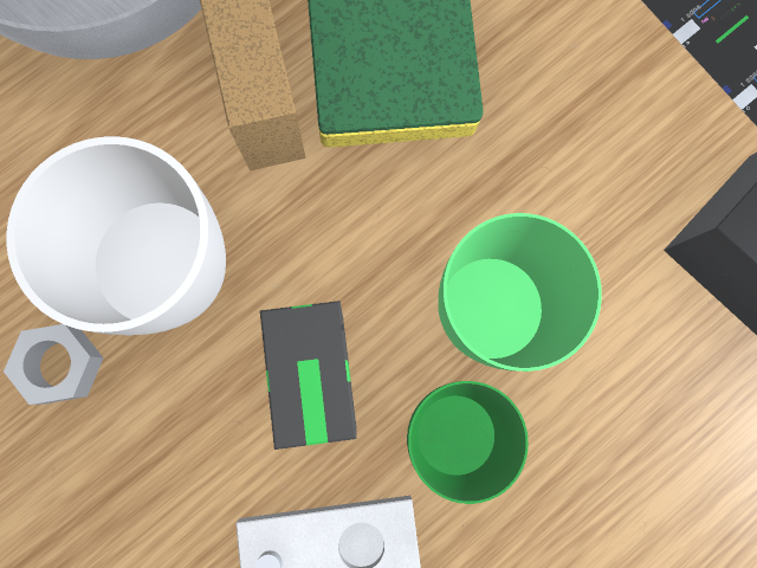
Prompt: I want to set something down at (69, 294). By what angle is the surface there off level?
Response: ~86 degrees.

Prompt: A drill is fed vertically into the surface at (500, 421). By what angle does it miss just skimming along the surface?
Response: ~16 degrees.

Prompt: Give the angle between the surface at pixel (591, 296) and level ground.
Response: ~88 degrees.

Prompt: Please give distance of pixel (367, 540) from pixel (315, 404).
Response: ~9 centimeters.

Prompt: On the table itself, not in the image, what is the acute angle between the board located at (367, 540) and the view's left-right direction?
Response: ~7 degrees.

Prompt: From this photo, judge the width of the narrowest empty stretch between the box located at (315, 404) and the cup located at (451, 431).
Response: ~2 centimeters.

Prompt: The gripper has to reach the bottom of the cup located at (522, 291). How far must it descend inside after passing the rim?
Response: ~6 centimeters.

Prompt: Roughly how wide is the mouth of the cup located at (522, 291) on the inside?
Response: ~6 centimeters.

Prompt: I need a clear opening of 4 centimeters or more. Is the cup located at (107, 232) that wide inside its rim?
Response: Yes.

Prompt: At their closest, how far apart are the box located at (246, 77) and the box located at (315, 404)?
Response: ~8 centimeters.

